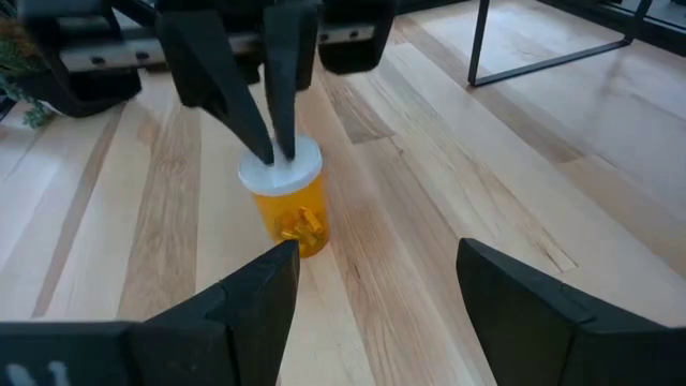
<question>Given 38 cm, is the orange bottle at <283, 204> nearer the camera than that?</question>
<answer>yes</answer>
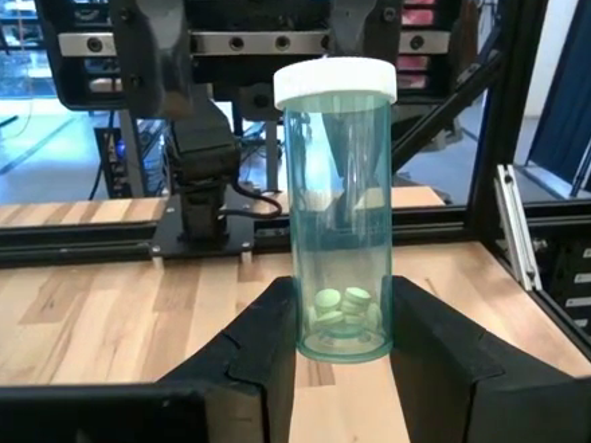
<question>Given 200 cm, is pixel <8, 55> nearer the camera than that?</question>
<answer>no</answer>
